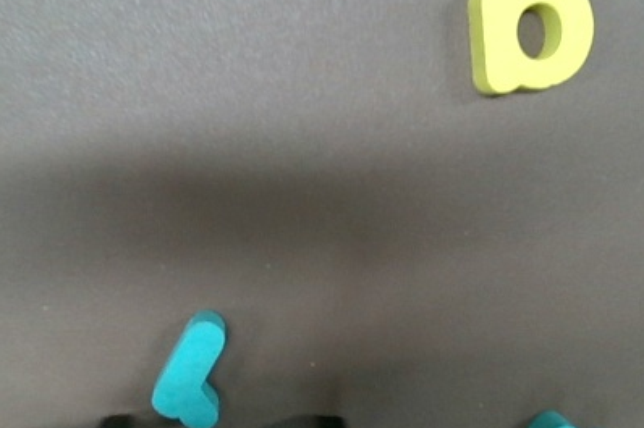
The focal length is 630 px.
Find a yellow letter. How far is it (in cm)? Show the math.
Pixel: (504, 70)
Edges: (472, 39), (593, 26)
Apparent span = sqrt((593 - 472)**2 + (39 - 26)**2) = 122 px
Physical span ~ 2.7 cm
Depth = focal length * physical span / apparent span = 630 * 2.7 / 122 = 13.9 cm
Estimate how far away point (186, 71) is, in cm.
13.9
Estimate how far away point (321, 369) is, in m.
0.154
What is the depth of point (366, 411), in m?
0.157
